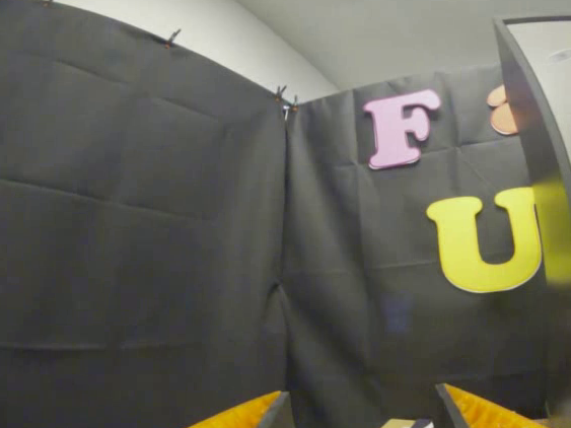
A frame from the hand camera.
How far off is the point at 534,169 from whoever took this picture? Approx. 20.2 in
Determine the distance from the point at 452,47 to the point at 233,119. Approx. 84.9 in
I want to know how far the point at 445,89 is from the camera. Approx. 42.5 in
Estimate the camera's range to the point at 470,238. Approx. 33.5 in
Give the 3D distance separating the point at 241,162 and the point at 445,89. Approx. 33.5 in
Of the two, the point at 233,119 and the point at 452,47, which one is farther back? The point at 452,47
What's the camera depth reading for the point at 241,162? Approx. 46.3 in
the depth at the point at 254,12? Approx. 78.5 in
